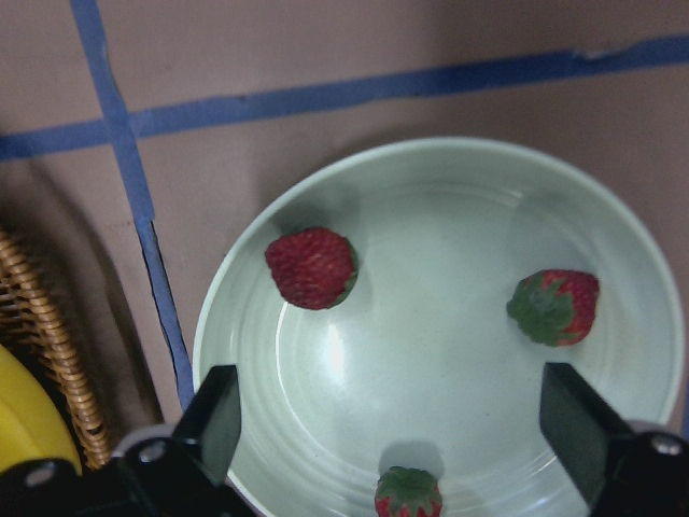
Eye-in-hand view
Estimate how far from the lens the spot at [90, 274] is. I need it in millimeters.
221
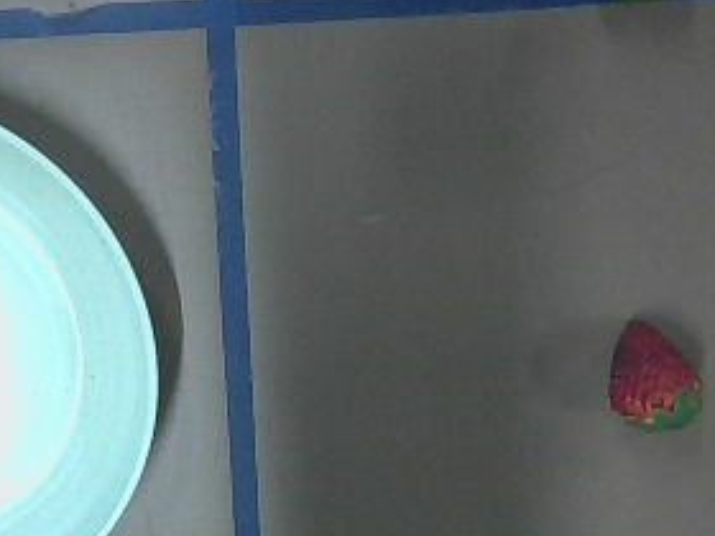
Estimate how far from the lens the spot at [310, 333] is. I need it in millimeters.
434
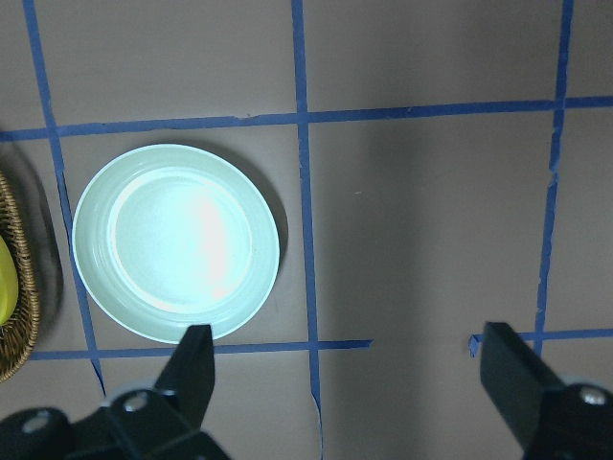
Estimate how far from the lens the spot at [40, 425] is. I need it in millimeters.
93
